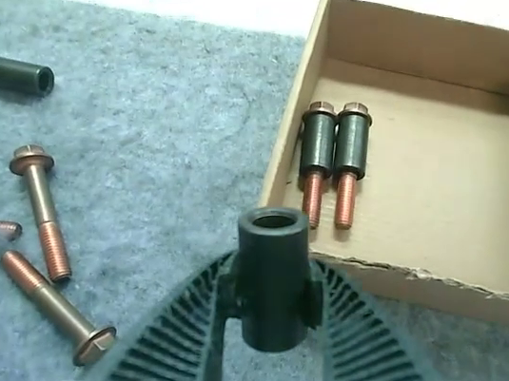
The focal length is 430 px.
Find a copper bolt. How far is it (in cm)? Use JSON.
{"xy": [31, 161], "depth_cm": 22.2}
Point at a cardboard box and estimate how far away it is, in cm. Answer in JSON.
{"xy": [473, 213], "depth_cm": 23.9}
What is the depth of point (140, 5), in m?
0.301
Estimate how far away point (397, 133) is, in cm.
26.1
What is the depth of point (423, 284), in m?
0.178
